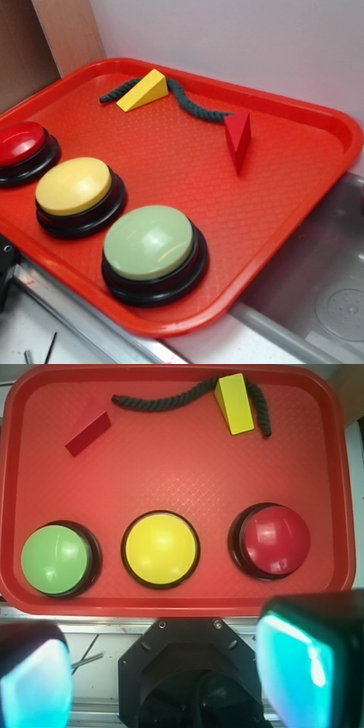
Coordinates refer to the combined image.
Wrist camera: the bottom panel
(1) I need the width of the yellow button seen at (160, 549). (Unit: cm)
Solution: About 8.0 centimeters
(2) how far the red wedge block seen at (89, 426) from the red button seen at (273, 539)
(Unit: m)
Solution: About 0.233 meters
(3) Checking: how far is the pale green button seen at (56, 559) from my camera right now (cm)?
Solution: About 25.9 centimeters
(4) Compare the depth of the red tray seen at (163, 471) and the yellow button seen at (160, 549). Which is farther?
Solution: The red tray
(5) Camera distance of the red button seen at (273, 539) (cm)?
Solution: About 26.8 centimeters
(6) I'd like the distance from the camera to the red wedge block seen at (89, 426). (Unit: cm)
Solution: About 27.8 centimeters
